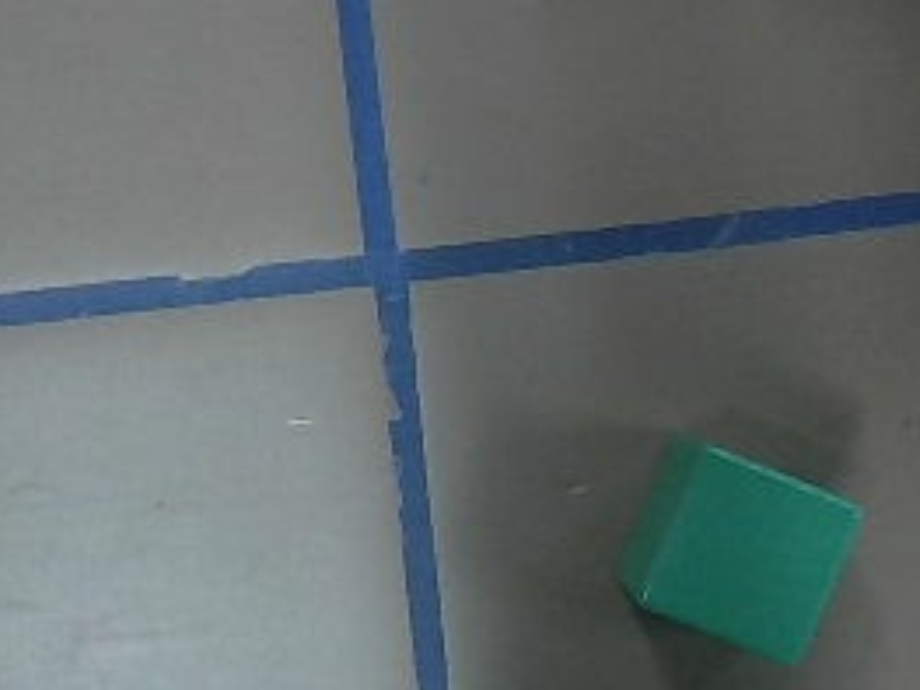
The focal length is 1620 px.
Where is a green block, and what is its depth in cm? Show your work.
Pixel: (739, 548)
Edges: (704, 632), (769, 470)
Apparent size = √((769 - 704)² + (632 - 470)²) = 175 px
Real size ≈ 4.8 cm
Distance = focal length × real size / apparent size = 1620 × 4.8 / 175 = 44.4 cm
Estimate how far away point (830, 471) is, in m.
0.498
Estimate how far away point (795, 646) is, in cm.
45.1
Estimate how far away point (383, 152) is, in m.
0.488
